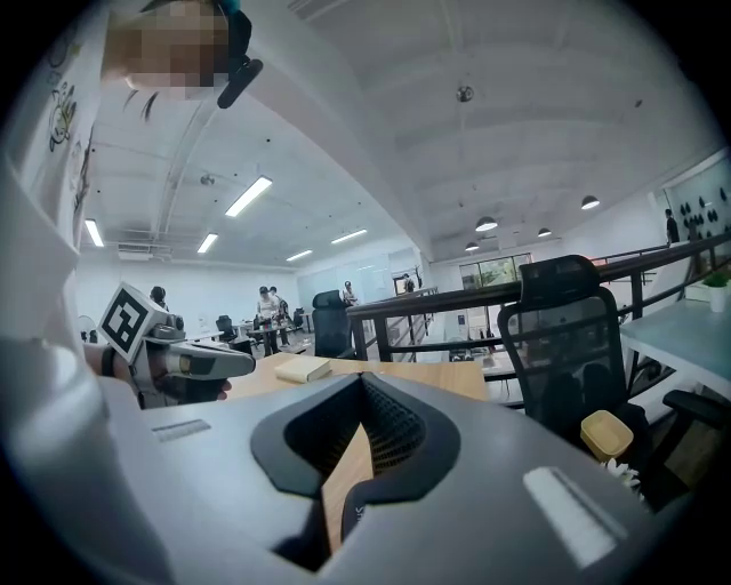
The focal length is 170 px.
Camera-wise, the point at (x=338, y=189) or the point at (x=272, y=225), which is closer? Reply in plain English.

That's the point at (x=338, y=189).

Camera-wise, the point at (x=334, y=137) or the point at (x=343, y=265), which is closer? Reply in plain English.

That's the point at (x=334, y=137).

Camera-wise, the point at (x=332, y=287) or the point at (x=343, y=176), which is closer? Reply in plain English.

That's the point at (x=343, y=176).

distance camera the point at (x=503, y=178)
Reply in plain English.

The point at (x=503, y=178) sits about 2.77 m away.

